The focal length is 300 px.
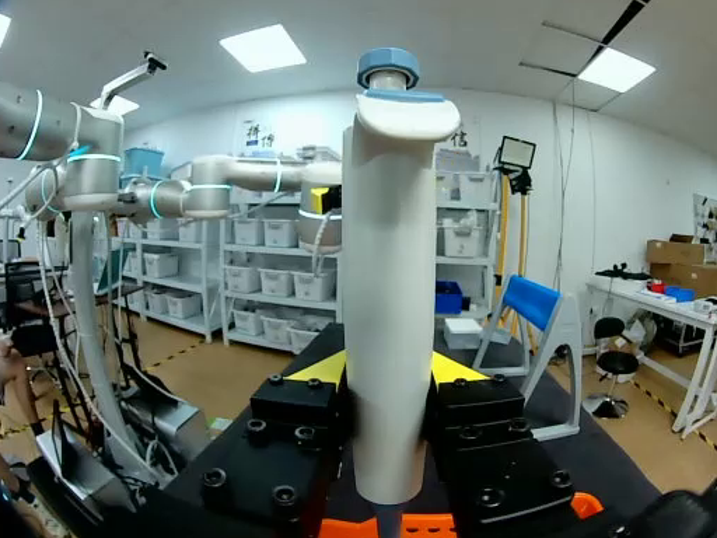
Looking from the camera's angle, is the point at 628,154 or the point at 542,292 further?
the point at 628,154

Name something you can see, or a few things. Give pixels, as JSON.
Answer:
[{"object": "white pipette", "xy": [391, 299]}]

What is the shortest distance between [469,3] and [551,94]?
1.557m

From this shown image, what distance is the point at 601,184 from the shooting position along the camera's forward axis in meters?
2.233

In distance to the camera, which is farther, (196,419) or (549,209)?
(549,209)

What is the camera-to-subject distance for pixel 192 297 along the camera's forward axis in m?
2.921

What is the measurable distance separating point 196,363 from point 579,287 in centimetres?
366.0

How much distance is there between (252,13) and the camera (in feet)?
4.588

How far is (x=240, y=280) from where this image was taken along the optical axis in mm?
2487

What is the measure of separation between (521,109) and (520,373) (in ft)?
9.174

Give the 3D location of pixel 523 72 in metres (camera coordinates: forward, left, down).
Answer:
(1.875, -1.416, -1.727)

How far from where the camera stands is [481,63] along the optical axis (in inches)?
75.37

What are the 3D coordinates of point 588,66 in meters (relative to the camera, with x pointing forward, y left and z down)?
(1.439, -1.875, -1.662)

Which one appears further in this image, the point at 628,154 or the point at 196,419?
the point at 628,154

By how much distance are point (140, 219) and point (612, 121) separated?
4.104 m

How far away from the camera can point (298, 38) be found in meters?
1.785

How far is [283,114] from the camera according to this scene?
2828 mm

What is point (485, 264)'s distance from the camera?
2081mm
